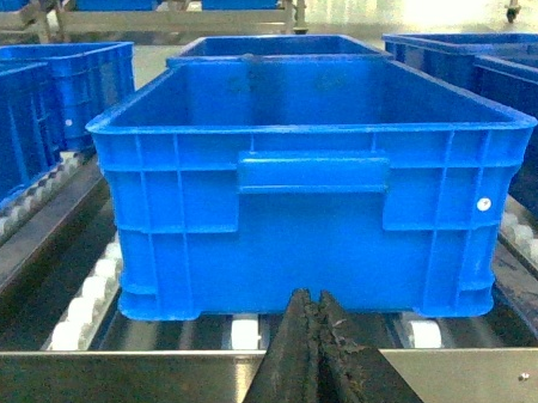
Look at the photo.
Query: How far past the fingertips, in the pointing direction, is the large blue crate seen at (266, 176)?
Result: 8.6 inches
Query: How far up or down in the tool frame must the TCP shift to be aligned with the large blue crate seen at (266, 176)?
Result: 2.7 inches down
